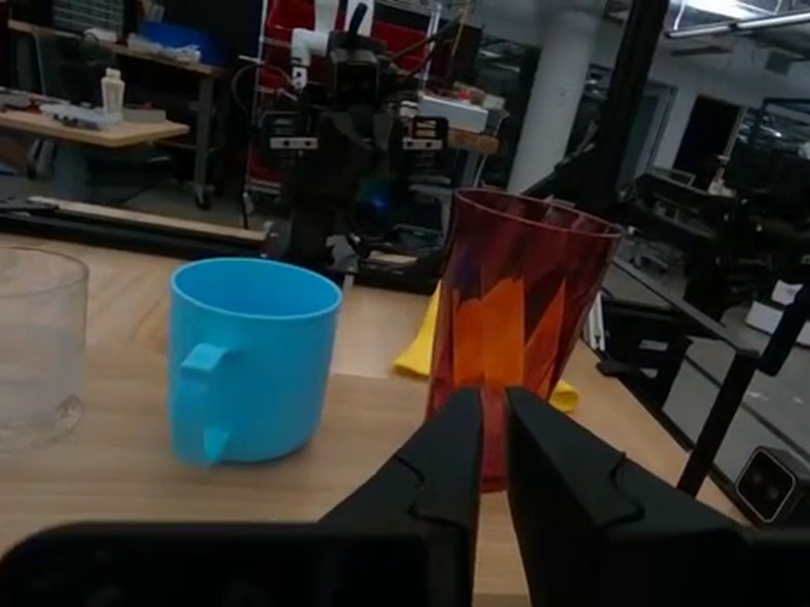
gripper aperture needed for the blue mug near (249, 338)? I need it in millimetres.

76

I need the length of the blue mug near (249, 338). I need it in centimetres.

11.4

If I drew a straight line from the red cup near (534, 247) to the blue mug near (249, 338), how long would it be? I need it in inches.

5.4

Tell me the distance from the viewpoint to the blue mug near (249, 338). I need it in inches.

10.2

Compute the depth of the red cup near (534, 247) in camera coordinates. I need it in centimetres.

25.5

